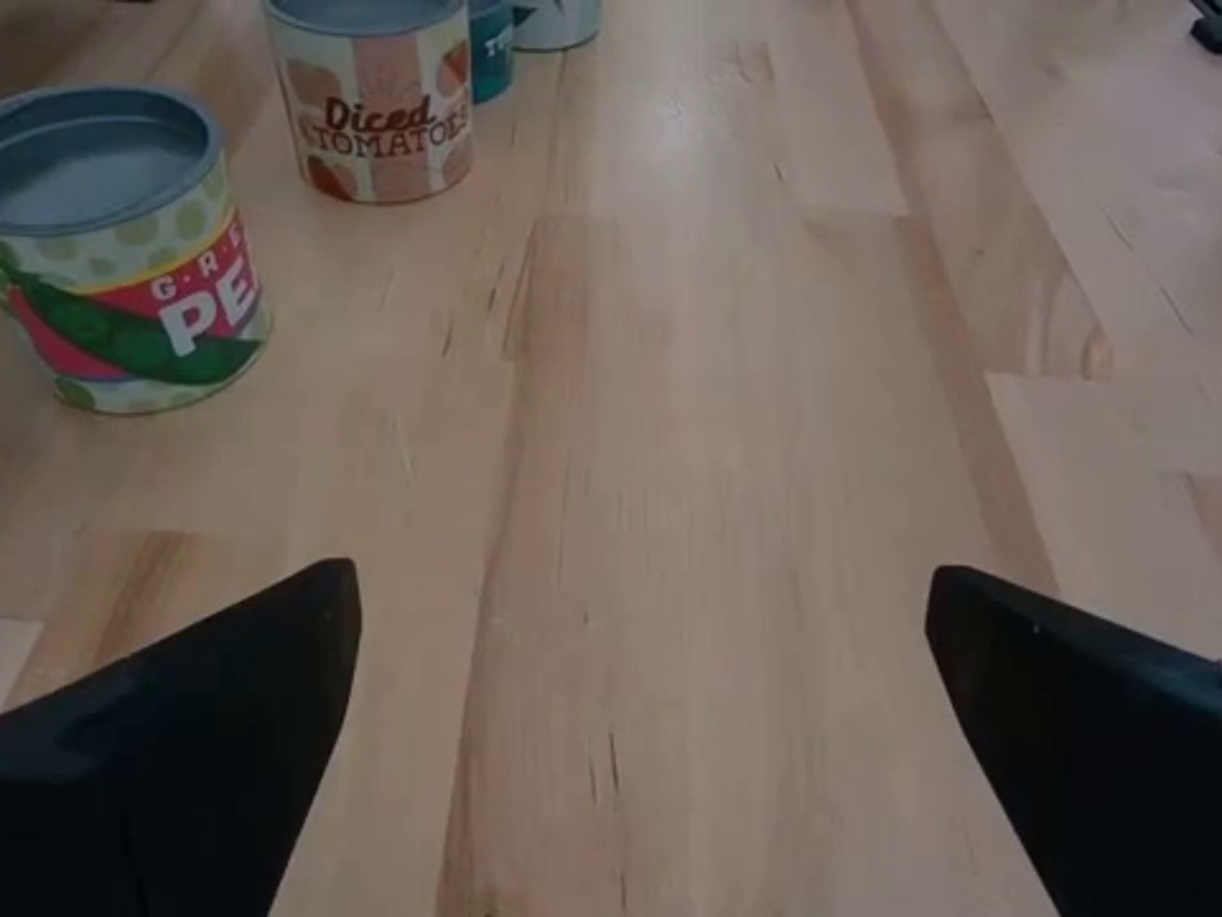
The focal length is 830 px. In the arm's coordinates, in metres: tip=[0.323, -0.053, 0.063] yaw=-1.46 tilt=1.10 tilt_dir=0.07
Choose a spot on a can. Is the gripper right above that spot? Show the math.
Can: pixel (70, 179)
Spot straight below the gripper: (613, 815)
Offset right in the image ~ -0.136 m
Offset up in the image ~ 0.127 m
Image right, in the arm's axes = (cos(yaw), sin(yaw)) = (cos(-1.46), sin(-1.46)) = (0.111, -0.994)
Image up, in the arm's axes = (-sin(yaw), cos(yaw)) = (0.994, 0.111)
Move = offset right * image right + offset up * image up = -0.136 * (0.111, -0.994) + 0.127 * (0.994, 0.111) = (0.111, 0.149) m
Target = tip + move = (0.323, -0.053) + (0.111, 0.149) = (0.434, 0.096) m
Length of the move = sqrt(0.111**2 + 0.149**2) = 0.186 m
Lined up (within 0.02 m)? 0.186 >= 0.02, so no
